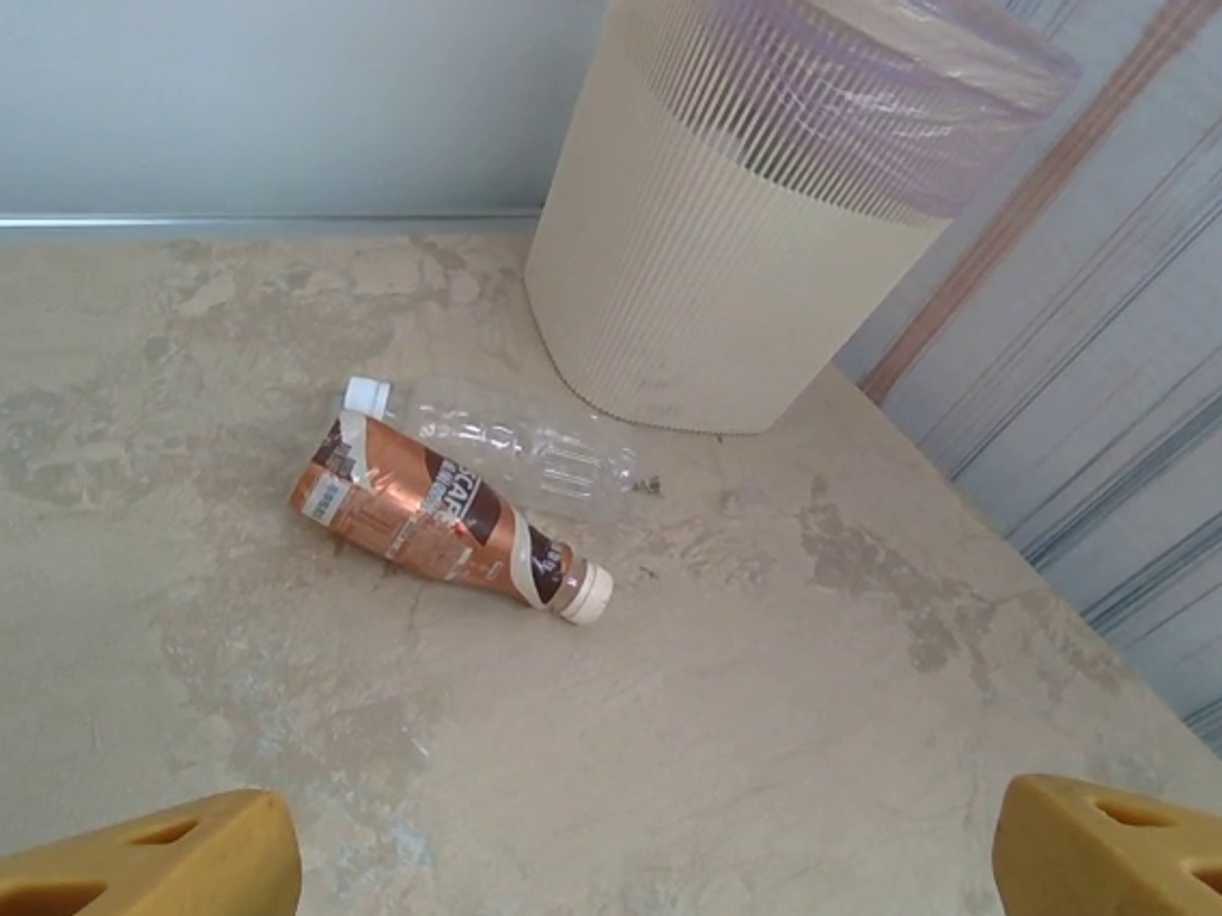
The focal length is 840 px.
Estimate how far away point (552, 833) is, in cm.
37.5
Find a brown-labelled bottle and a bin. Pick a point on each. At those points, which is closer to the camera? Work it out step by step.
Brown-labelled bottle: pixel (436, 514), depth ≈ 39.8 cm
Bin: pixel (727, 238), depth ≈ 48.5 cm
Compare the depths: 39.8 < 48.5
Closer to the camera: brown-labelled bottle
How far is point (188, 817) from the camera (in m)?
0.084
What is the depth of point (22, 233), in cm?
47.3
